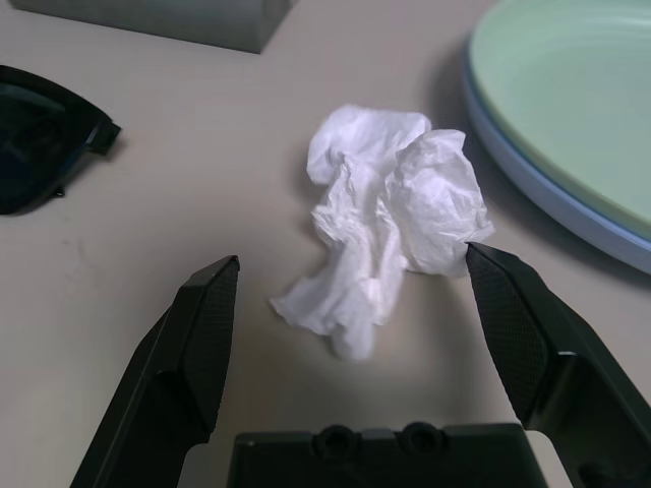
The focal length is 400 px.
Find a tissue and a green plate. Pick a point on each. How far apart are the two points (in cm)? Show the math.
Tissue: at (401, 207), depth ~ 12.3 cm
Green plate: at (561, 66), depth ~ 21.3 cm
Offset across the image ~ 13.4 cm
Depth offset = 21.3 - 12.3 = 9.0 cm
Total distance = sqrt(offset across the image**2 + depth offset**2) = sqrt(13.4**2 + 9.0**2) = 16.1 cm
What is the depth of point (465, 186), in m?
0.123
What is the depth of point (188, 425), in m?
0.089
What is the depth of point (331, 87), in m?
0.207
